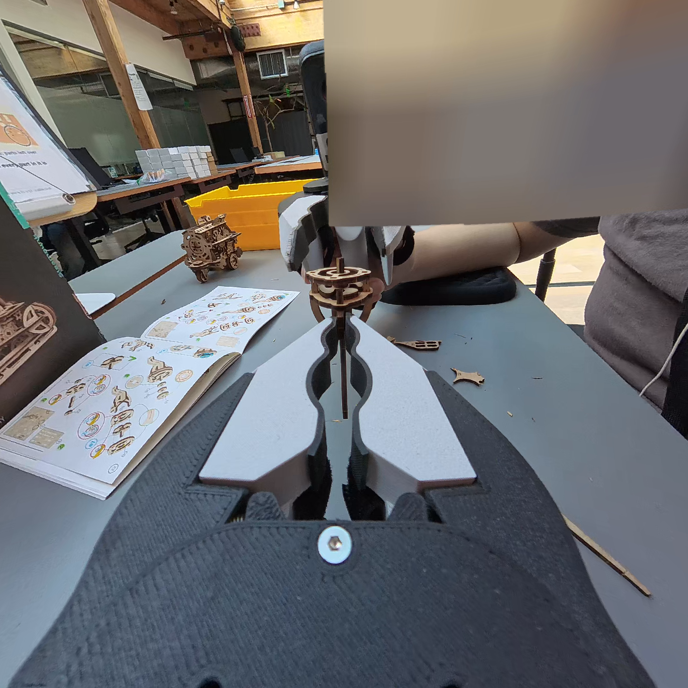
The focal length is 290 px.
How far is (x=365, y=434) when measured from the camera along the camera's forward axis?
75 mm

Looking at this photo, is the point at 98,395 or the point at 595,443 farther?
the point at 98,395

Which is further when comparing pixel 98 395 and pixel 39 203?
pixel 39 203

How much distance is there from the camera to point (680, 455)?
7.04 inches

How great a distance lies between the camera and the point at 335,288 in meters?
0.136

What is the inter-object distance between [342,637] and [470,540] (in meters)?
0.026

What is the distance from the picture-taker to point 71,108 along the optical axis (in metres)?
4.245

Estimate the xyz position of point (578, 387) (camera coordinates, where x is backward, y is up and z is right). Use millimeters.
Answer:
(-230, -34, 187)

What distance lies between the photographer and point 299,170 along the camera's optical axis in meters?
1.597

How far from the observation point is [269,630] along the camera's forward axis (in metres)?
0.041

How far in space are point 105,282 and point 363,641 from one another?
25.75 inches

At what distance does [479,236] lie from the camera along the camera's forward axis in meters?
0.366

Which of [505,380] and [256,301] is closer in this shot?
[505,380]

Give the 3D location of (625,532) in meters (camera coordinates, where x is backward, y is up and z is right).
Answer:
(-0.148, -0.097, 0.144)

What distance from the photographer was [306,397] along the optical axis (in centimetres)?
8.6

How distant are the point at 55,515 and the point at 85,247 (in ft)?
8.589

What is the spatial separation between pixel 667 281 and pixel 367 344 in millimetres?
275

